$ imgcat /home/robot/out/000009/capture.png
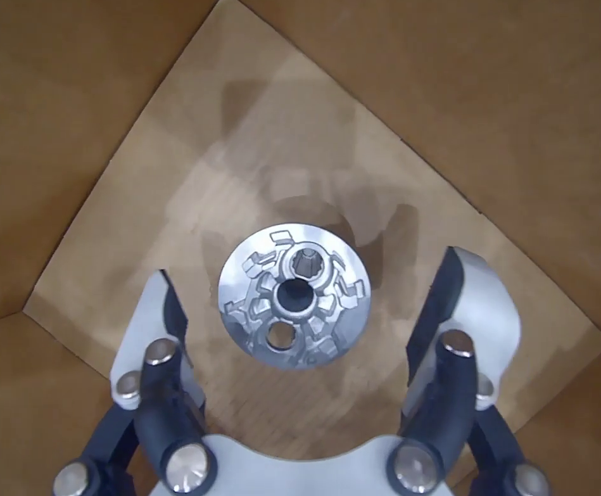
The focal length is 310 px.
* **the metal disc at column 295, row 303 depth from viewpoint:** 12 centimeters
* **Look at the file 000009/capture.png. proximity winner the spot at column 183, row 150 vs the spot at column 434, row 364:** the spot at column 434, row 364
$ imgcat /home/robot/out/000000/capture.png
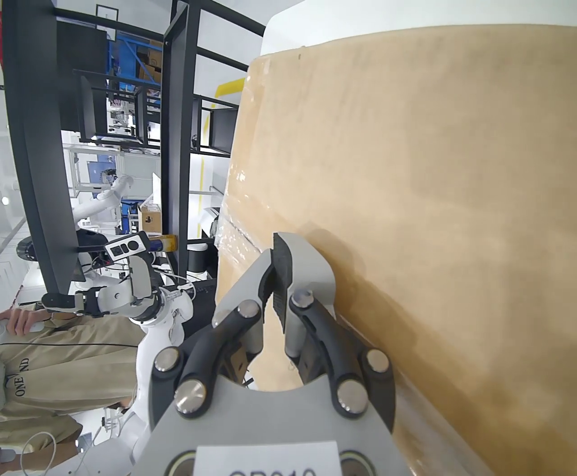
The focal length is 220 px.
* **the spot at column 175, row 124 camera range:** 62 centimeters
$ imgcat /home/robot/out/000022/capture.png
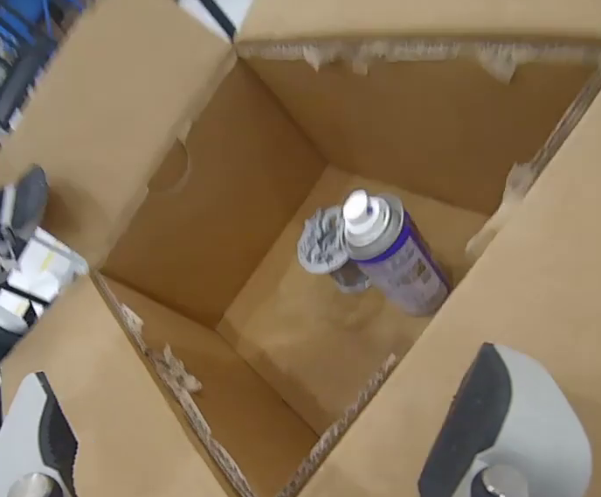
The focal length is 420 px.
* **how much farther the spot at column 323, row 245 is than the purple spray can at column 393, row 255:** 8 centimeters
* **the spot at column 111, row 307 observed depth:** 29 centimeters
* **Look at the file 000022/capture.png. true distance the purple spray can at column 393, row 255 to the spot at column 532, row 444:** 19 centimeters
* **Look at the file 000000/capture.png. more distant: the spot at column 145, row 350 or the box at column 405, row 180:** the spot at column 145, row 350
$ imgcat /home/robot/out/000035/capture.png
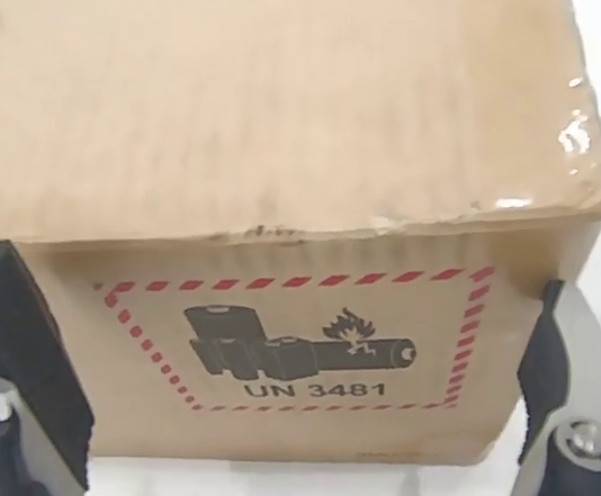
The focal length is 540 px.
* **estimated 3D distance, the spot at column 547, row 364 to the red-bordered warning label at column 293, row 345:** 6 centimeters
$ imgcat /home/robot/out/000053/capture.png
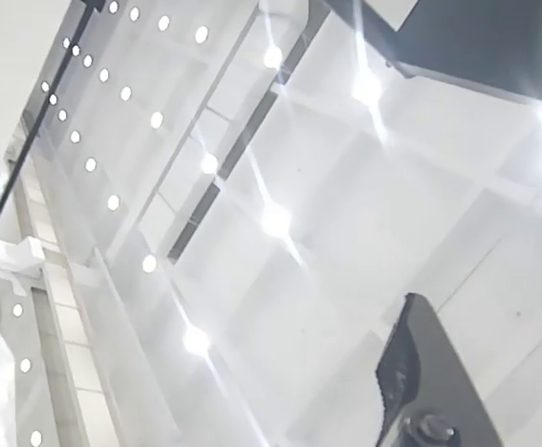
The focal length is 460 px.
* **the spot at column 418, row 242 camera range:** 477 centimeters
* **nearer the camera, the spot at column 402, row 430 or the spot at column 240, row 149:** the spot at column 402, row 430
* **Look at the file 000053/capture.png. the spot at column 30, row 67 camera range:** 190 centimeters
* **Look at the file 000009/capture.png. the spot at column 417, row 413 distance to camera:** 7 centimeters
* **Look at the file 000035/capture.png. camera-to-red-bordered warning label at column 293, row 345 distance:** 14 centimeters
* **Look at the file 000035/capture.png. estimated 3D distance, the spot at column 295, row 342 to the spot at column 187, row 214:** 5 centimeters
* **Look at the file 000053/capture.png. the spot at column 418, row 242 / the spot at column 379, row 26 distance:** 452 centimeters
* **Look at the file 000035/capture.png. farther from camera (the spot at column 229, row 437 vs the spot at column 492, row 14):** the spot at column 229, row 437
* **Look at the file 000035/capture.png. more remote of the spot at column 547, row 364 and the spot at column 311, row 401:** the spot at column 311, row 401
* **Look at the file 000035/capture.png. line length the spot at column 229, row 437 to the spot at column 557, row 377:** 15 centimeters
